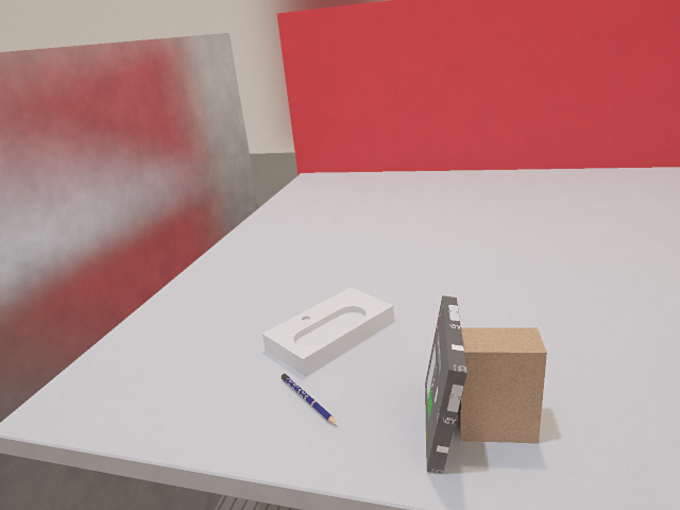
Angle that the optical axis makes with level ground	24°
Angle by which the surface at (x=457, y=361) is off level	10°
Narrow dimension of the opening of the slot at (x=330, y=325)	1.7 in
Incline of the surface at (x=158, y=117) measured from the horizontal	90°
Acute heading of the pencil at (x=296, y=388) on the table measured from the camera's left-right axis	53°
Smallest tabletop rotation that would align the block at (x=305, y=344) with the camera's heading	50°
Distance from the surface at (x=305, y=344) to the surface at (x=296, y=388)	3.0 in
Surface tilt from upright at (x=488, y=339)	90°
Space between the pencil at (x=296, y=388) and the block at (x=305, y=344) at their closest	0.6 in
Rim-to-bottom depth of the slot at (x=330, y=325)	0.4 in
